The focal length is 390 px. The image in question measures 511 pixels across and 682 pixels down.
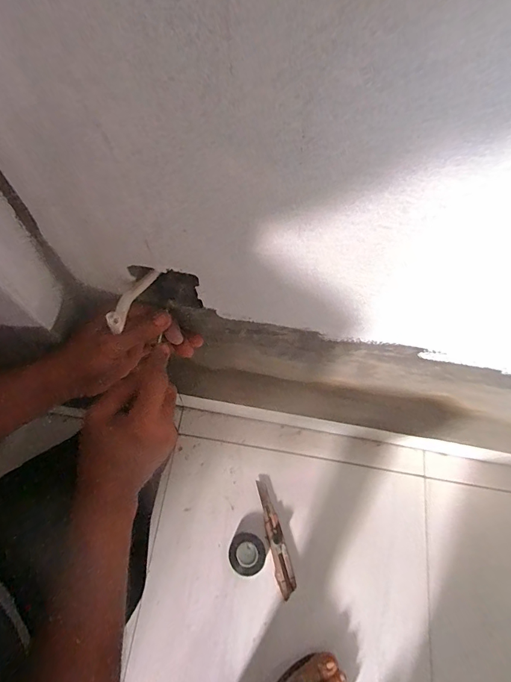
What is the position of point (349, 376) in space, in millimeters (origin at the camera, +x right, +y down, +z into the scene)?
(116, 43, 495)

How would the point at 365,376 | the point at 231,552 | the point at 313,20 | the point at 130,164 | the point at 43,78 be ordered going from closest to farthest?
the point at 313,20 → the point at 43,78 → the point at 130,164 → the point at 365,376 → the point at 231,552

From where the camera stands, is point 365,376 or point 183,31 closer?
point 183,31

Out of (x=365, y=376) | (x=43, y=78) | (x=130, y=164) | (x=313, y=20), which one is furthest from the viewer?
(x=365, y=376)

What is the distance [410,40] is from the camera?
0.15 m

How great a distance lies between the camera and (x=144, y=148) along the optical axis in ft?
0.68

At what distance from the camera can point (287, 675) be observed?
2.173 feet

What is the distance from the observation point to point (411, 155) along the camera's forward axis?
7.65 inches

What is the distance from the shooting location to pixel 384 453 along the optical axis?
818 millimetres

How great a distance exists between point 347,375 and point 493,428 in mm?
273

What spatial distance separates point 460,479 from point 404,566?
203 mm

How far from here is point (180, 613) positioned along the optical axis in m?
0.69

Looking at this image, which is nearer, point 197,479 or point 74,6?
point 74,6

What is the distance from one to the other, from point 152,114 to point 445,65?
13.1 cm

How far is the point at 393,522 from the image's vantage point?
77.0 centimetres

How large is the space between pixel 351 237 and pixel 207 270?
12.3 centimetres

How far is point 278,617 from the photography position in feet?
2.31

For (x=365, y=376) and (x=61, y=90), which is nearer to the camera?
(x=61, y=90)

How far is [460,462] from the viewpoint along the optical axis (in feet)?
2.69

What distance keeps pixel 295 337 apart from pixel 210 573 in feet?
1.74

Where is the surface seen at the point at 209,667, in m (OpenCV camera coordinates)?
(-0.078, 0.535, 0.658)

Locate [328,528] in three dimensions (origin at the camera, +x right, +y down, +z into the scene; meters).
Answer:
(0.137, 0.353, 0.763)
